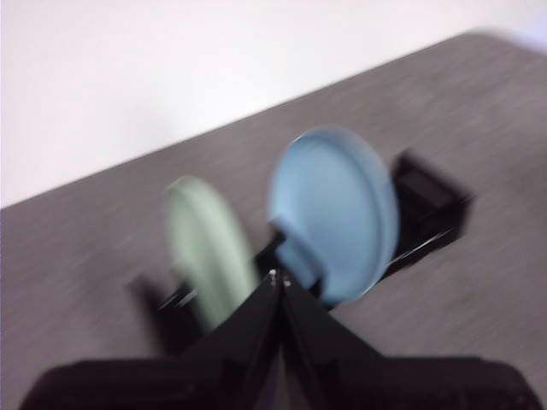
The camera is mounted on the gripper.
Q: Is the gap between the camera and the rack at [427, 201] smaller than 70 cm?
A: yes
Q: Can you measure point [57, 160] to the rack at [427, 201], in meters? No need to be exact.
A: 0.61 m
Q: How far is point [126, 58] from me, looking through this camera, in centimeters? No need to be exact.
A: 64 cm
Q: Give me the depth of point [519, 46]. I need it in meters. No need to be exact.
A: 0.91 m
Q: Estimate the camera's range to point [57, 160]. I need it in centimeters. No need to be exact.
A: 68 cm
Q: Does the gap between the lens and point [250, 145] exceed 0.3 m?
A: yes
